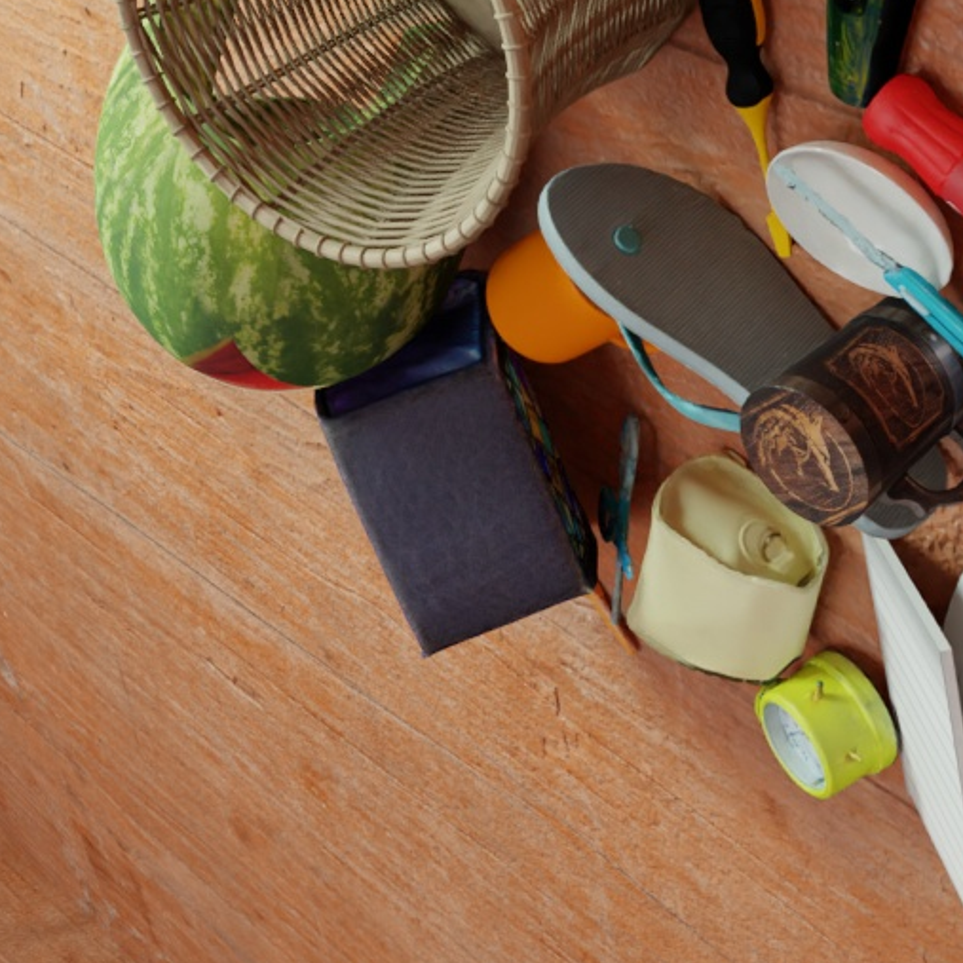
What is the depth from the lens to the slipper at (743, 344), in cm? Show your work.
Opposite edges: (542, 189), (926, 514)
Physical size parallel to the image plane ≈ 27.2 cm
Size in pixels = √((926 − 542)² + (514 − 189)²) = 503 px
Focal length ≈ 1740 px
Distance = focal length × physical size ÷ size in pixels = 1740 × 27.2 ÷ 503 = 94.1 cm
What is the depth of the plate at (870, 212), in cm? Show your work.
Opposite edges: (772, 159), (953, 272)
Physical size parallel to the image plane ≈ 10.5 cm
Size in pixels = √((953 − 772)² + (272 − 159)²) = 213 px
Distance = focal length × physical size ÷ size in pixels = 1740 × 10.5 ÷ 213 = 85.8 cm
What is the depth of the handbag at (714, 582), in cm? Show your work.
Opposite edges: (742, 462), (693, 668)
Physical size parallel to the image plane ≈ 13.0 cm
Size in pixels = √((742 − 693)² + (668 − 462)²) = 212 px
Distance = focal length × physical size ÷ size in pixels = 1740 × 13.0 ÷ 212 = 106.7 cm
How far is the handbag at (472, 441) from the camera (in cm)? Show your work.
Opposite edges: (454, 279), (589, 593)
Physical size parallel to the image plane ≈ 22.3 cm
Size in pixels = √((589 − 454)² + (593 − 279)²) = 342 px
Distance = focal length × physical size ÷ size in pixels = 1740 × 22.3 ÷ 342 = 113.5 cm
